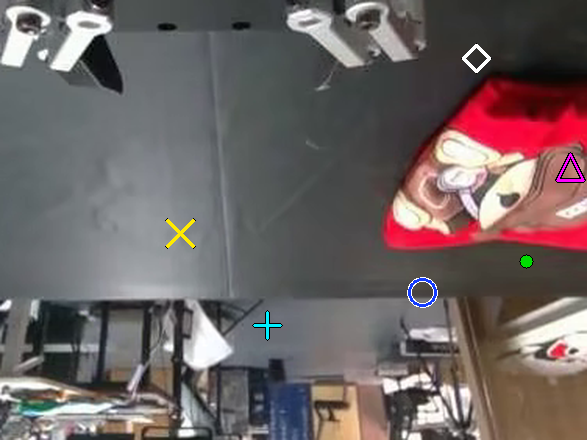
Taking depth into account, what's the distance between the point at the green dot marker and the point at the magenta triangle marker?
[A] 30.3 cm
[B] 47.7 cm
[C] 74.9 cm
[A] 30.3 cm

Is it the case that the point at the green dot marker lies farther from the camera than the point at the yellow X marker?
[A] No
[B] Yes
[B] Yes

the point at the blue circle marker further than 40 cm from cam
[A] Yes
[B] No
[A] Yes

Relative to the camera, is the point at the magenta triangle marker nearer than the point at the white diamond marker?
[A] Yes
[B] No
[B] No

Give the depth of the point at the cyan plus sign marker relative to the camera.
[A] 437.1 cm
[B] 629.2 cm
[A] 437.1 cm

